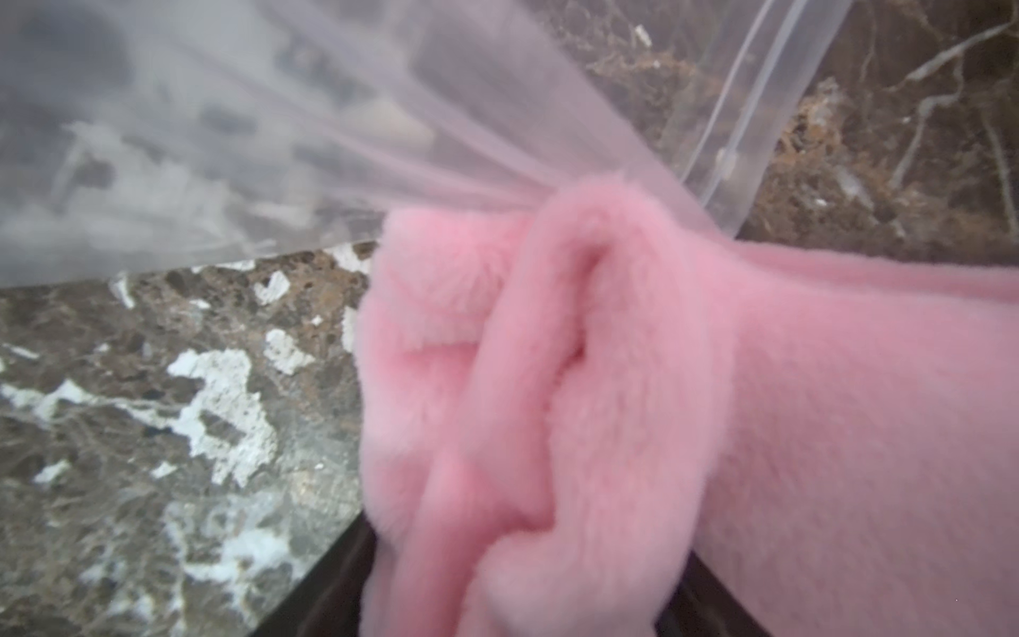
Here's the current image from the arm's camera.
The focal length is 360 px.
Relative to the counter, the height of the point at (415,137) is 0 millimetres.
